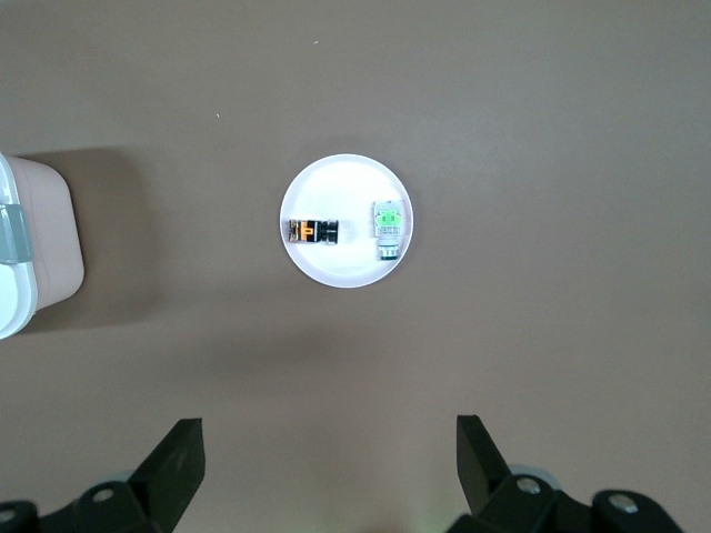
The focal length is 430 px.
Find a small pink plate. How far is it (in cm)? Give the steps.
Location: (346, 272)
Endpoints: (346, 154), (346, 288)
Size in pixels = 288 - 154 = 134 px
True size: about 18.5 cm
Distance = focal length * true size / size in pixels = 430 * 18.5 / 134 = 59.4 cm
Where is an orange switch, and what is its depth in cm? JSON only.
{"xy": [313, 232], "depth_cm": 57.8}
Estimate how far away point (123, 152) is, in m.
0.605
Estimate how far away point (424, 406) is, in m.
0.648
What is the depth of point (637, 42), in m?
0.569
